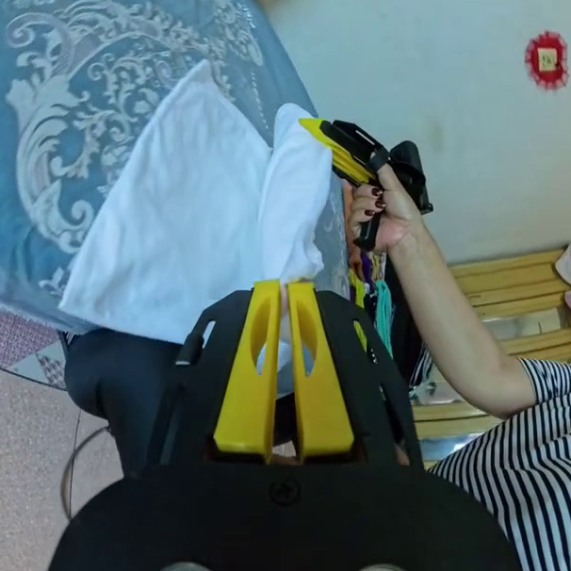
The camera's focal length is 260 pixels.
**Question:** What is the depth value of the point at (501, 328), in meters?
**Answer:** roughly 1.611 meters

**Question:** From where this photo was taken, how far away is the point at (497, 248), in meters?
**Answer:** roughly 1.746 meters

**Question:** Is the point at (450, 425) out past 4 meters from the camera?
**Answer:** no

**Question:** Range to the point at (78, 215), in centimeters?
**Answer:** roughly 17.6 centimeters

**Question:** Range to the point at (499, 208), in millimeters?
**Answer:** roughly 1397 millimeters

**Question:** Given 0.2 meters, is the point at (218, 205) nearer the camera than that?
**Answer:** no

